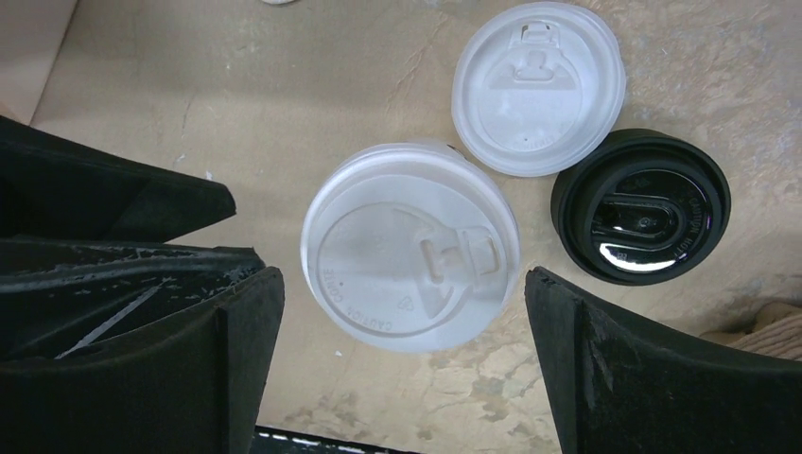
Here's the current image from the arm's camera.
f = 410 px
Q1. Give me the depth of the black-lidded cup located at (641,207). In millimeters, please. No need to be exact. Digits only.
A1. 218

Q2. Is the black-lidded cup located at (641,207) positioned to the left or right of the gripper in this frame?
A2. right

